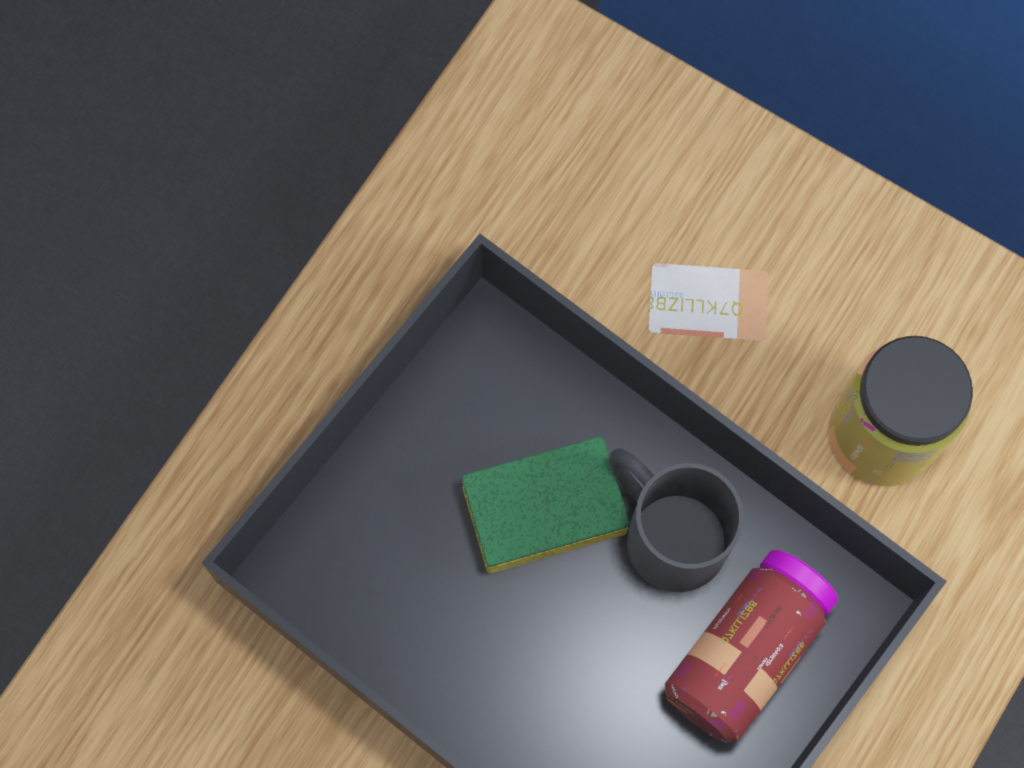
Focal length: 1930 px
- Along the viewing direction, how far away is the jar at 751,646?
a. 1.29 m
b. 2.32 m
c. 4.18 m
d. 0.72 m
- a.
- Along the viewing direction, how far away is the mug at 679,521?
a. 2.50 m
b. 1.37 m
- b.
- Along the viewing direction, how far away is the point at 758,74?
a. 1.82 m
b. 0.90 m
c. 3.69 m
d. 0.44 m
- a.
- Along the viewing direction, how far away is the card at 708,302?
a. 2.22 m
b. 3.46 m
c. 0.91 m
d. 1.43 m
- d.
